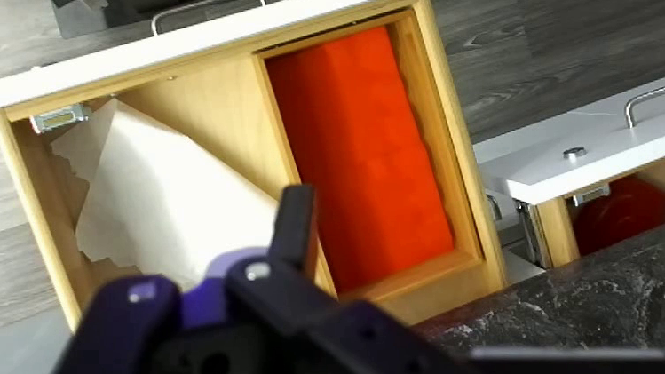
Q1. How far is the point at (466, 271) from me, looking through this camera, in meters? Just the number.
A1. 0.638

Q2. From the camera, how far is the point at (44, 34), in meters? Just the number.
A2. 1.277

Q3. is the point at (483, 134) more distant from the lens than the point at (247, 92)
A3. Yes

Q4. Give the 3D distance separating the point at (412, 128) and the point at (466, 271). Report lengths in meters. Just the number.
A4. 0.153

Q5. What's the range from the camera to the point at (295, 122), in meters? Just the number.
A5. 0.638

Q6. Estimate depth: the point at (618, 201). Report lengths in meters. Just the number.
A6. 0.698

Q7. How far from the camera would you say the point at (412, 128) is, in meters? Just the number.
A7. 0.659

